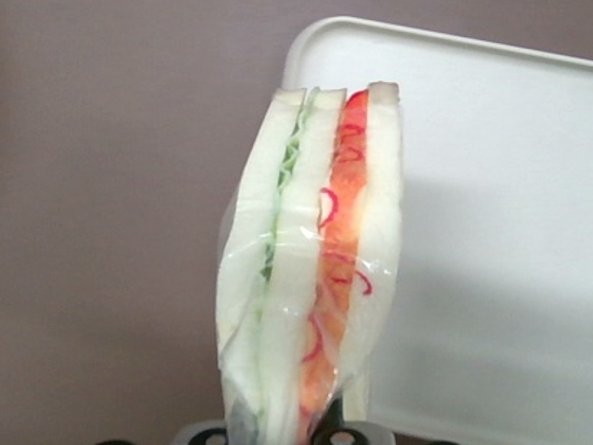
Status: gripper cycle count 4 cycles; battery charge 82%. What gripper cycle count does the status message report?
The status message reports a gripper cycle count of 4 cycles.
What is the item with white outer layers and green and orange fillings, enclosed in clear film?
A wrapped sandwich
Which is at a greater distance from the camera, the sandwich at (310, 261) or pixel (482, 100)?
pixel (482, 100)
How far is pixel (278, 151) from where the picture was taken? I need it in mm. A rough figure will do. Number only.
191
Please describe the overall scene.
A sandwich in transparent wrapping is seen upright near the gripper at the bottom of the view. A white tray with a rounded corner lies to the right, on a plain brownish surface.
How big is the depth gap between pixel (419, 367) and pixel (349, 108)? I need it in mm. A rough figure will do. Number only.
177
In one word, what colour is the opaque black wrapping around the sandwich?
Clear
